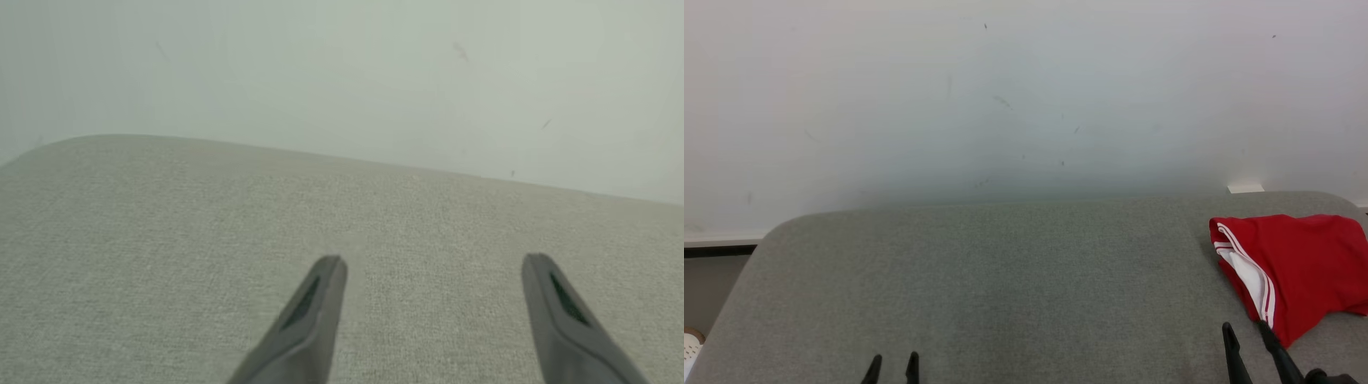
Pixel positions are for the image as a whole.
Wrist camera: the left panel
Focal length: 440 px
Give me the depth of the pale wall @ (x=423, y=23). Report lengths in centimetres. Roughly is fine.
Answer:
Looks like 63 cm.
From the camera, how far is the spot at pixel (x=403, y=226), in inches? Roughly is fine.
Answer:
Close to 13 in.
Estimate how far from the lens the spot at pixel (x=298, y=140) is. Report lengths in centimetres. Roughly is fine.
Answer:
It's 73 cm away.
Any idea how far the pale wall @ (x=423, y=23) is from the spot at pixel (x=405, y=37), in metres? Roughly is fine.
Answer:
Straight line: 0.03 m.
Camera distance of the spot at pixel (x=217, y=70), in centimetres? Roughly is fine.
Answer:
About 69 cm.
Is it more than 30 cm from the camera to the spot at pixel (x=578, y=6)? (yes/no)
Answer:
yes
